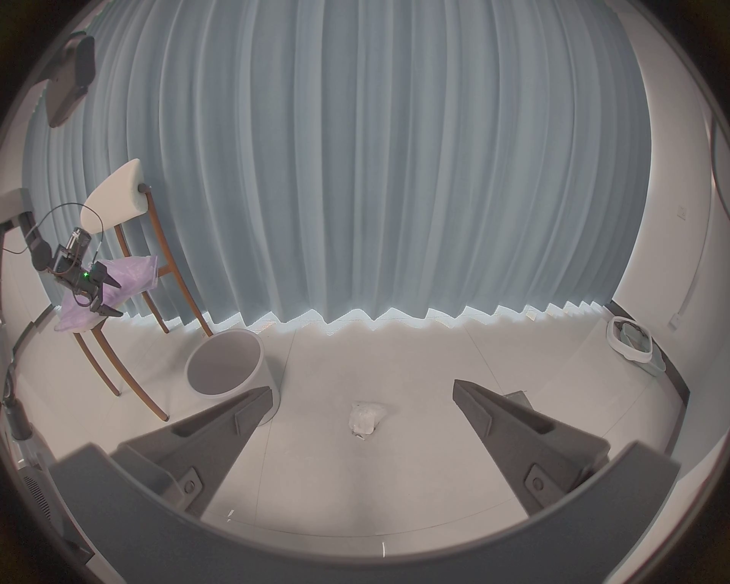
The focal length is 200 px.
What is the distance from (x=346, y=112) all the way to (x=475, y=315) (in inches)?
40.43

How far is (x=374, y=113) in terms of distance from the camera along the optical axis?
1.576 feet

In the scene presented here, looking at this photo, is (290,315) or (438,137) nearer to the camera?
(438,137)

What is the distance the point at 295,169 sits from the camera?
1.915 feet

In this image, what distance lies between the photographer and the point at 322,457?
1.416 ft

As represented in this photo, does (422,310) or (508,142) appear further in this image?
(422,310)

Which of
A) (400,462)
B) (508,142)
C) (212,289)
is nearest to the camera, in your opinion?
(400,462)

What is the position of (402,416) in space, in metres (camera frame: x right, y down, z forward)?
(0.115, 0.378, 0.536)

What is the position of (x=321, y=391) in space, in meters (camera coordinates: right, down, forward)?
(-0.145, 0.329, 0.612)

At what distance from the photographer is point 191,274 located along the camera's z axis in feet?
2.420

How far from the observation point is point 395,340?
0.811 m

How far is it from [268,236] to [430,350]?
75.4cm

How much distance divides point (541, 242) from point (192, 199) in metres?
1.464

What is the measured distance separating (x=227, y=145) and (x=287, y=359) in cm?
82.6

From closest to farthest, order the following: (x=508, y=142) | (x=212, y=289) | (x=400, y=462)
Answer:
(x=400, y=462) < (x=508, y=142) < (x=212, y=289)

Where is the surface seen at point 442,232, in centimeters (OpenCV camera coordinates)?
(27.8, -21.8, 65.7)

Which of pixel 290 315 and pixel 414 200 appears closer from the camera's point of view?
pixel 414 200

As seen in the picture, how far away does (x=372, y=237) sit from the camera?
0.694 meters

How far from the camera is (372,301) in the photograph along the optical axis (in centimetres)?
83.4

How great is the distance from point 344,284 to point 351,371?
352 millimetres

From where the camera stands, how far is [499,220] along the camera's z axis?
638mm

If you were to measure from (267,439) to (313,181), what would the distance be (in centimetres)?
78.7

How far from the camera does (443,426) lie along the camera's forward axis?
49.8cm
